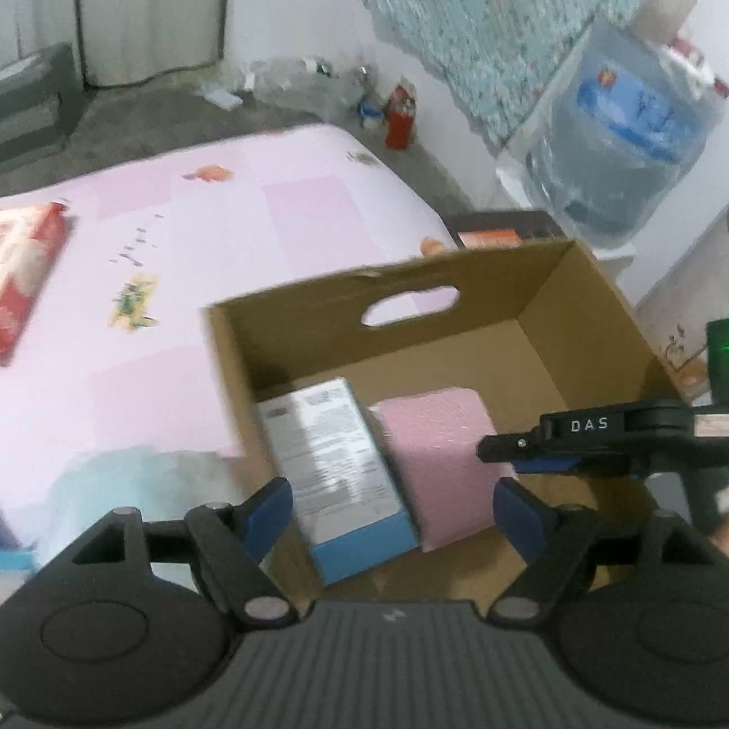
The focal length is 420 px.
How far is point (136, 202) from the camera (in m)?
0.39
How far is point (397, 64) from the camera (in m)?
1.31
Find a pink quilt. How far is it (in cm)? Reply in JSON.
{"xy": [182, 231], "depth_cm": 37.6}
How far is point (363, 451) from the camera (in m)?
0.29
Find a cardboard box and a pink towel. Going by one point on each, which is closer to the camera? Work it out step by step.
Cardboard box: at (537, 331), depth: about 38.2 cm
Pink towel: at (434, 433), depth: about 29.3 cm
Depths: 29.3 < 38.2
Answer: pink towel
